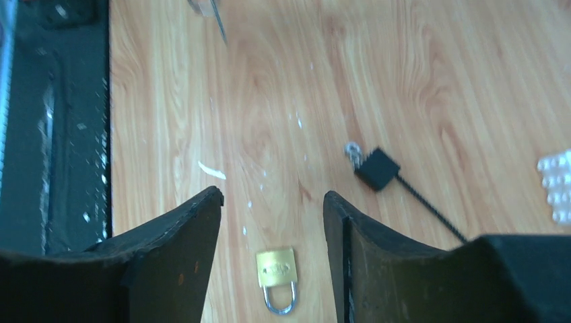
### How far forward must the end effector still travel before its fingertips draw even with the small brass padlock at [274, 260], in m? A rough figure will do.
Approximately 0.02 meters.

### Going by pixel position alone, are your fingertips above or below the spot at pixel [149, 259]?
Above.

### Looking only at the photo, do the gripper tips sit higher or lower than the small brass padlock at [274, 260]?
Higher.

